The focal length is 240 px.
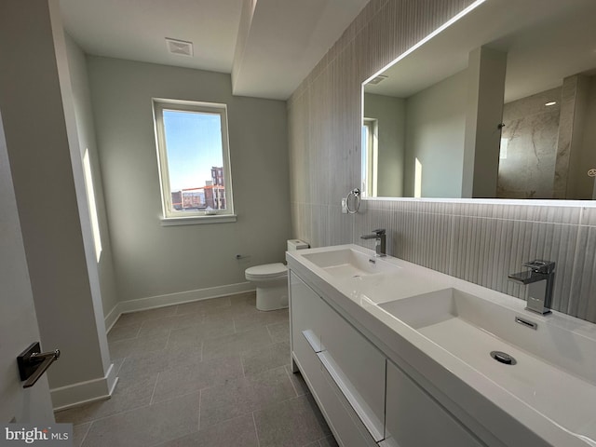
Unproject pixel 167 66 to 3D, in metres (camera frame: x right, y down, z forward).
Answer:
(-1.35, -1.62, 2.44)

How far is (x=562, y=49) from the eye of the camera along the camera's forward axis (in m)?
0.71

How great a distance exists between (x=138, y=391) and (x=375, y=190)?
1.99m

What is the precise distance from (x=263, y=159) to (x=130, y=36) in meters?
1.55

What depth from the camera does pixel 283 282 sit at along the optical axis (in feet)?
8.23

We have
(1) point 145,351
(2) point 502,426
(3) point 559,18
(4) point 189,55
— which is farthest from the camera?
(4) point 189,55

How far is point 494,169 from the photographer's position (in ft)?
2.86

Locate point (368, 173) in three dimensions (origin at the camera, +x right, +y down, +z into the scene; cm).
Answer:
(45, -32, 152)

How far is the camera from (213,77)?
2.60 meters

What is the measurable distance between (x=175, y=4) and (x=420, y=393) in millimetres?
2495

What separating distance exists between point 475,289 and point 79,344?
6.88 feet

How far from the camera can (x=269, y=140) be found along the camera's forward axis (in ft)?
9.50

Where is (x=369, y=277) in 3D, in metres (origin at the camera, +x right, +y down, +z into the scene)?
(0.35, 0.26, 1.16)

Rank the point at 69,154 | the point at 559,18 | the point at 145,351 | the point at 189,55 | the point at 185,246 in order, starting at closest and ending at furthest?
1. the point at 559,18
2. the point at 69,154
3. the point at 145,351
4. the point at 189,55
5. the point at 185,246

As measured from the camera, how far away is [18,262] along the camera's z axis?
0.56m

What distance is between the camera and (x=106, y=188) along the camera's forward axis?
2.35 meters

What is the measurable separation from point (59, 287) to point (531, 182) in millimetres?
2255

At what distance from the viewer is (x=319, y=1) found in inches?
53.1

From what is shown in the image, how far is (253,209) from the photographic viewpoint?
296 centimetres

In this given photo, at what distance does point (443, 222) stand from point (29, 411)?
1457mm

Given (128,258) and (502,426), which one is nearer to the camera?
(502,426)

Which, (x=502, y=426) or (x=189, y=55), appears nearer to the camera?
(x=502, y=426)
